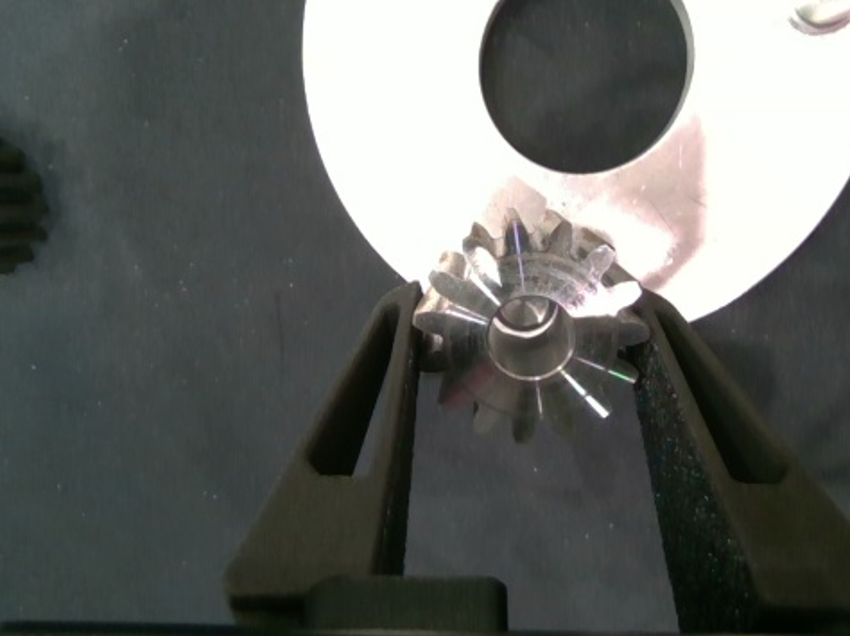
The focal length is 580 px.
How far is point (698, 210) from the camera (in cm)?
14.3
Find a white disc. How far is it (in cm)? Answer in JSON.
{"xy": [711, 206], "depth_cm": 14.3}
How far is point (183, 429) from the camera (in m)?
0.178
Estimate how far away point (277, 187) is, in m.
0.156
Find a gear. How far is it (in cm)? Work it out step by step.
Position in the image: (522, 316)
Edges: (432, 358), (639, 286)
Span in the image = √((639 − 432)² + (358 − 286)²) = 219 px
Actual span ≈ 4.1 cm
Distance = focal length × actual span ÷ span in the image = 580 × 4.1 ÷ 219 = 10.9 cm
